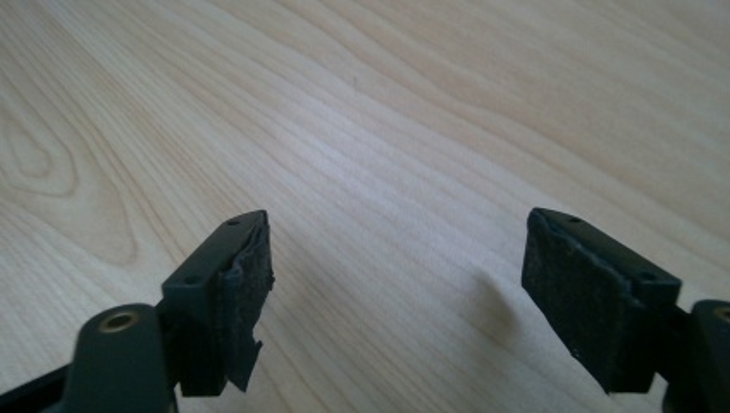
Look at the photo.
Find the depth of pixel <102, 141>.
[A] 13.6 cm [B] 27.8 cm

A

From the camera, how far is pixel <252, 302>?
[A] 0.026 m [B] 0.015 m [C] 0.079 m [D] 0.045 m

C

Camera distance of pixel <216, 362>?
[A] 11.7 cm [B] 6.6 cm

B

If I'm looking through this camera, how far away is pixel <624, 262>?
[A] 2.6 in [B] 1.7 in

A

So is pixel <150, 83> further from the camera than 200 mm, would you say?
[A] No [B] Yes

A

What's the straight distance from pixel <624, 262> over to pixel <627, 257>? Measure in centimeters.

0.3 cm.

